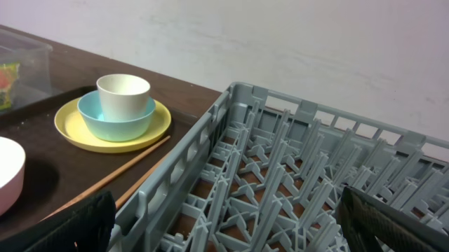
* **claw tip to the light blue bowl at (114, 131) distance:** 30.0 cm
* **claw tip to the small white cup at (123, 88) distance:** 33.1 cm
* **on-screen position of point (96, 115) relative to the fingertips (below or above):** above
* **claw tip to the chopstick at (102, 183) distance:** 25.1 cm
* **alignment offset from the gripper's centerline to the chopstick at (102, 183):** left by 15.5 cm, down by 11.7 cm
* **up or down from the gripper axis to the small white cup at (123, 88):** down
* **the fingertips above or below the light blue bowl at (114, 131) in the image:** below
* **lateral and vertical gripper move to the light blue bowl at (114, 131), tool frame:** left by 16.5 cm, down by 8.1 cm
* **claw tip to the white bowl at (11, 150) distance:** 29.8 cm
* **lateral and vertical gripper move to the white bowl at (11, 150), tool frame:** left by 24.7 cm, down by 6.5 cm
